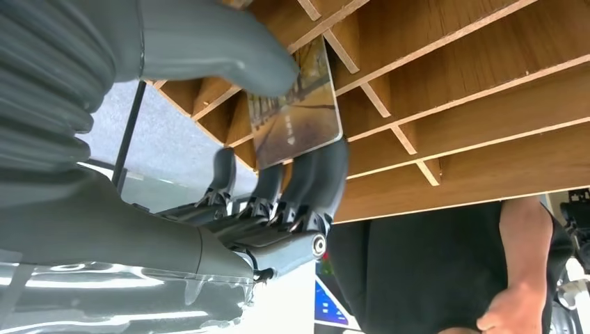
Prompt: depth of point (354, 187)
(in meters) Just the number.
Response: 0.182

